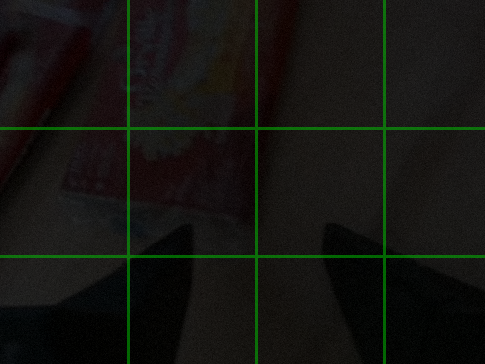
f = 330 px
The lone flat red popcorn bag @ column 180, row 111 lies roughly 7 centimeters from the fingertips.
